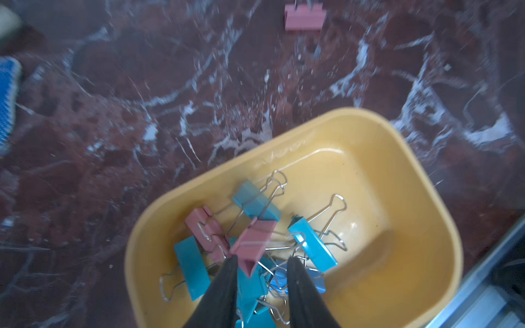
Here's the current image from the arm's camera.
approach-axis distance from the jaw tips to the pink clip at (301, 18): 9.2 inches
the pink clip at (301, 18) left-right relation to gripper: right
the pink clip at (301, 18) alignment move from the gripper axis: right: 2.1 inches, up: 5.4 inches
